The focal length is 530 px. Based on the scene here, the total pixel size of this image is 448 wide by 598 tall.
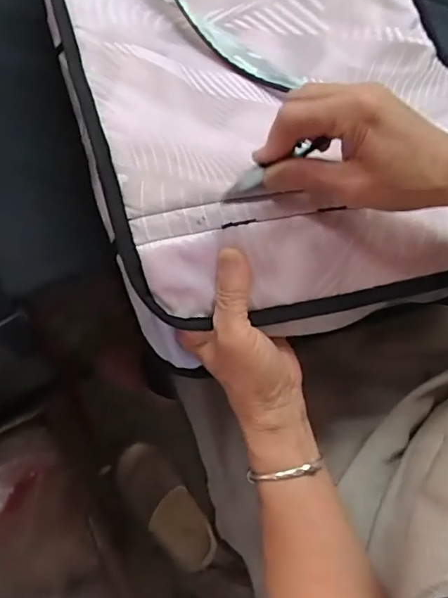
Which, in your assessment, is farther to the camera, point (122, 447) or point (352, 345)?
point (122, 447)

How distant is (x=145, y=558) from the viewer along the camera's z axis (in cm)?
103.6

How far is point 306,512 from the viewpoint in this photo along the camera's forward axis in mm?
347

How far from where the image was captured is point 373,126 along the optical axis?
1.006ft

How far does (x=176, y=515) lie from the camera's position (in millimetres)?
1046

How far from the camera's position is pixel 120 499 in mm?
1033

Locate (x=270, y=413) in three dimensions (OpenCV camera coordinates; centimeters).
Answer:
(3.0, 7.5, 36.0)

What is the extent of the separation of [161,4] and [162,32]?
58mm

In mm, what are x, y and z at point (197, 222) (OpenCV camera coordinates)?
(-18, -51, 349)

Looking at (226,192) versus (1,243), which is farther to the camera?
(1,243)

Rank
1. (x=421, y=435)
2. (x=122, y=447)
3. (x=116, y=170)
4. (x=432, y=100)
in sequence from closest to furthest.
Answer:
(x=116, y=170) < (x=421, y=435) < (x=432, y=100) < (x=122, y=447)

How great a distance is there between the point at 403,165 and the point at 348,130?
3.8cm

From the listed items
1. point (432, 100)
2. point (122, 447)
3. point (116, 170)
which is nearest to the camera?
point (116, 170)

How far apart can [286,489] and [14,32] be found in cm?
53.3

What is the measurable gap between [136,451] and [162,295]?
32.68 inches

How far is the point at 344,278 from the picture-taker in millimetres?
377

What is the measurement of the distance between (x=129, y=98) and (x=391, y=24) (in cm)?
31.2

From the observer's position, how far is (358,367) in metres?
0.522

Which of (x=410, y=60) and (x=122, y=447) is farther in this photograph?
(x=122, y=447)

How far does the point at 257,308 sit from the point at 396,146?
13.6cm

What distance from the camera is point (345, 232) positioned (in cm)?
38.2

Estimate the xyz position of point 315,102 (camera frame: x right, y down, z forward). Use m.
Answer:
(0.055, -0.120, 0.318)

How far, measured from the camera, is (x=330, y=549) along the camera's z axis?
34.6cm
